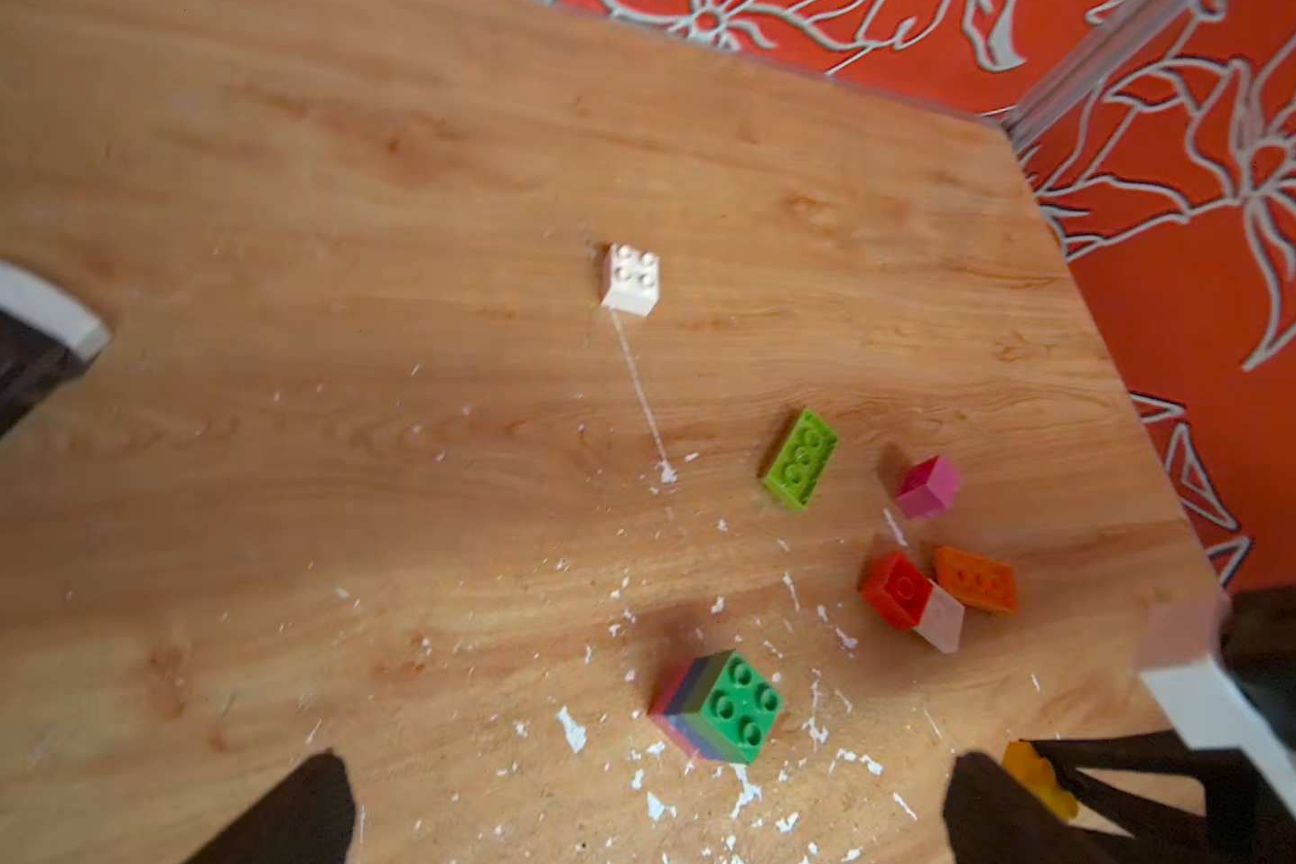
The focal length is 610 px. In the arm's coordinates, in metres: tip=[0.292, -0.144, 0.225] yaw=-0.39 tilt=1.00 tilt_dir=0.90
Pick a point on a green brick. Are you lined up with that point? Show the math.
Green brick: pixel (794, 473)
Spot straight below the gripper: (455, 777)
Error right in the image ≈ 0.186 m
Error up in the image ≈ 0.160 m
Image right, in the arm's axes = (cos(yaw), sin(yaw)) = (cos(-0.39), sin(-0.39)) = (0.925, -0.380)
Image up, in the arm's axes = (-sin(yaw), cos(yaw)) = (0.380, 0.925)
Move = error right × image right + error up × image up = 0.186 × (0.925, -0.380) + 0.160 × (0.380, 0.925) = (0.233, 0.077) m
Goal = tip + move = (0.292, -0.144) + (0.233, 0.077) = (0.525, -0.067) m
Length of the move = √(0.233² + 0.077²) = 0.245 m
Lined up (within 0.02 m)? 0.245 ≥ 0.02, so no
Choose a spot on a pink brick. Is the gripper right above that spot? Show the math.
Pink brick: pixel (933, 481)
Spot straight below the gripper: (455, 777)
Error right in the image ≈ 0.281 m
Error up in the image ≈ 0.162 m
Image right, in the arm's axes = (cos(yaw), sin(yaw)) = (cos(-0.39), sin(-0.39)) = (0.925, -0.380)
Image up, in the arm's axes = (-sin(yaw), cos(yaw)) = (0.380, 0.925)
Move = error right × image right + error up × image up = 0.281 × (0.925, -0.380) + 0.162 × (0.380, 0.925) = (0.321, 0.043) m
Goal = tip + move = (0.292, -0.144) + (0.321, 0.043) = (0.613, -0.101) m
Length of the move = √(0.321² + 0.043²) = 0.324 m
Lined up (within 0.02 m)? 0.324 ≥ 0.02, so no
